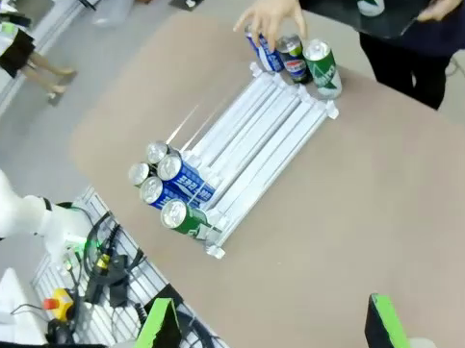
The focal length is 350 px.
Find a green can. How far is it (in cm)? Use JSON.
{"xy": [181, 218], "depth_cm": 56.6}
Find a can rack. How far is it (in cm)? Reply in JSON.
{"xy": [263, 128], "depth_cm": 73.7}
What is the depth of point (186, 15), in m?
1.002
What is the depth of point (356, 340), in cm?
54.6
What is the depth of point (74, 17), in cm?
337.9
